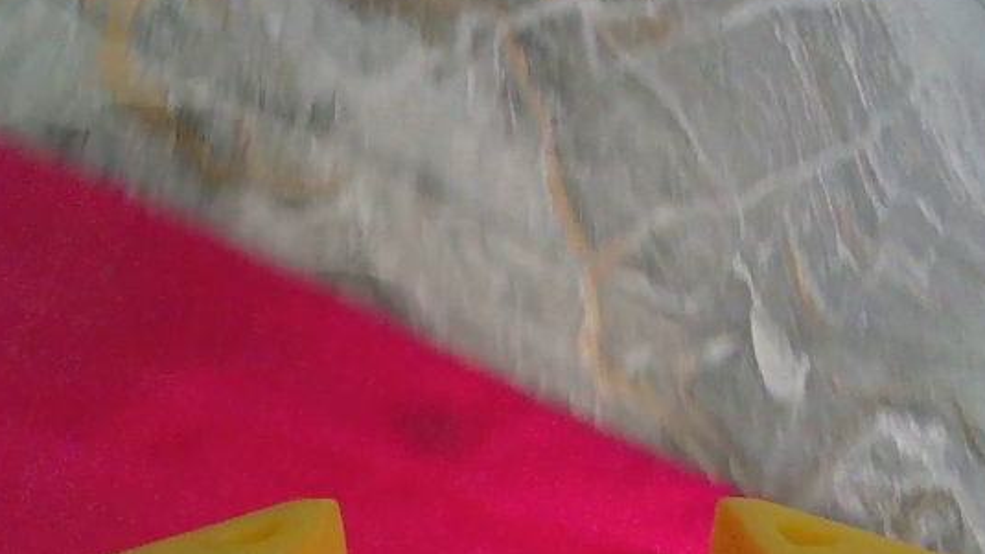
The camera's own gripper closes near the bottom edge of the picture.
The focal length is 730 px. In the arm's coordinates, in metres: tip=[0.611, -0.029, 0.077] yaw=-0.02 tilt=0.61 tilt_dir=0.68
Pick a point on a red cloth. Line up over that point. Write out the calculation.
Red cloth: at (129, 385)
Spot straight below the gripper: (404, 436)
Offset right in the image ≈ -0.045 m
Offset up in the image ≈ 0.015 m
Image right, in the arm's axes = (cos(yaw), sin(yaw)) = (cos(-0.02), sin(-0.02)) = (1.000, -0.020)
Image up, in the arm's axes = (-sin(yaw), cos(yaw)) = (0.020, 1.000)
Move = offset right * image right + offset up * image up = -0.045 * (1.000, -0.020) + 0.015 * (0.020, 1.000) = (-0.045, 0.016) m
Goal = tip + move = (0.611, -0.029) + (-0.045, 0.016) = (0.566, -0.013) m
Distance to move = sqrt((-0.045)^2 + 0.016^2) = 0.048 m
Lined up already (within 0.02 m)? 0.048 >= 0.02, so no
